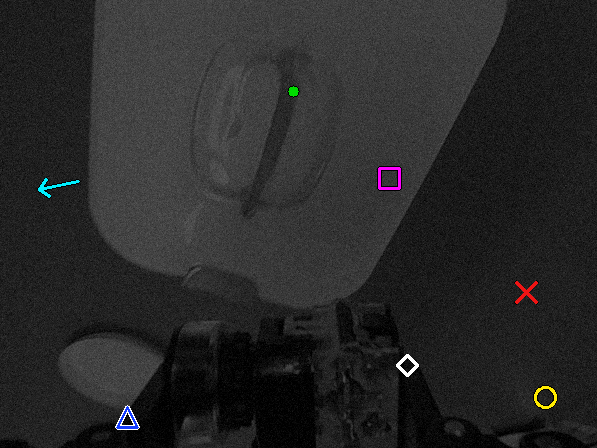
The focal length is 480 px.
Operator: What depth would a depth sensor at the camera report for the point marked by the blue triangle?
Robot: 12.4 centimeters
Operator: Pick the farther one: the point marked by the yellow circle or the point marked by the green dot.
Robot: The point marked by the yellow circle
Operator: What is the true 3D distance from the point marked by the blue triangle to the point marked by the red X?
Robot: 59.5 centimeters
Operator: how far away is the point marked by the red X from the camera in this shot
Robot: 61.1 centimeters
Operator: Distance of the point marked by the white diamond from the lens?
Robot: 14.6 centimeters
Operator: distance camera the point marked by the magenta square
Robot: 34.9 centimeters
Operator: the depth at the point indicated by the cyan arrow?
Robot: 57.4 centimeters
